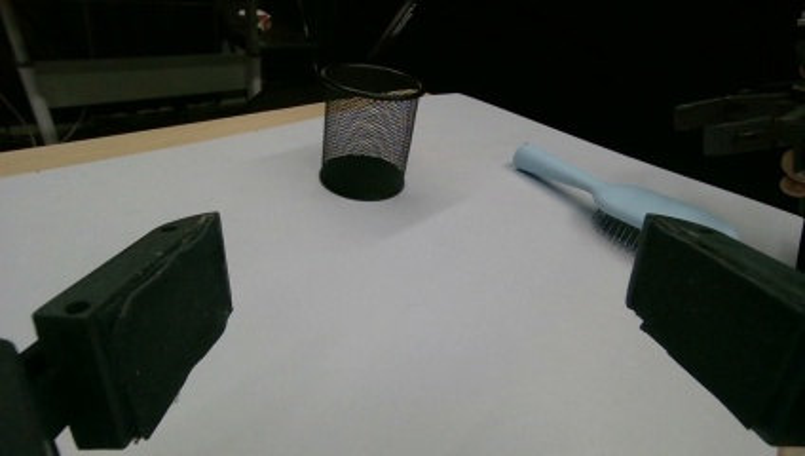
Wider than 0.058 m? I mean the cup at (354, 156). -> yes
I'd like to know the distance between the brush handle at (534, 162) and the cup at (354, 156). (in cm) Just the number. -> 21.5
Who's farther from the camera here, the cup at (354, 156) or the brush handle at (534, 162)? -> brush handle
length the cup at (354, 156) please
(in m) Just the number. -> 0.128
